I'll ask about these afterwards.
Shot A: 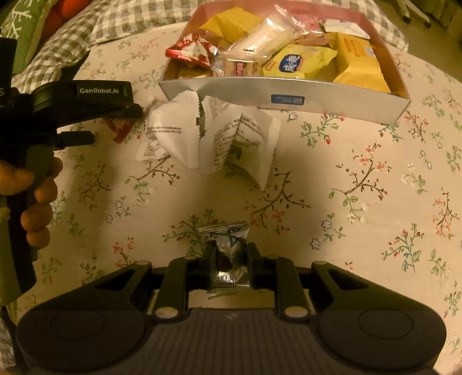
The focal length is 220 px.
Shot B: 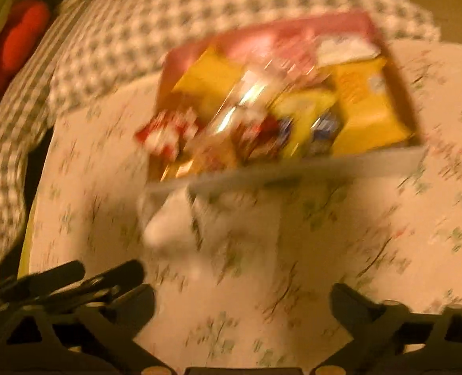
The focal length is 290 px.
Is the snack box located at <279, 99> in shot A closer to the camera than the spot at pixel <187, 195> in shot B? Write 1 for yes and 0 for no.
1
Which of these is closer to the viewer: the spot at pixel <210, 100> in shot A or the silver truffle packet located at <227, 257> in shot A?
The silver truffle packet located at <227, 257> in shot A.
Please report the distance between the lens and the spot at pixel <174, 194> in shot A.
~0.202 m.
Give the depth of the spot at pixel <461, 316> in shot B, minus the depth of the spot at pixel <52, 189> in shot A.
-0.072 m.
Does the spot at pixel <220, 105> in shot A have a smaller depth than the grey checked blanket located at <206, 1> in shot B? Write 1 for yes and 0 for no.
1
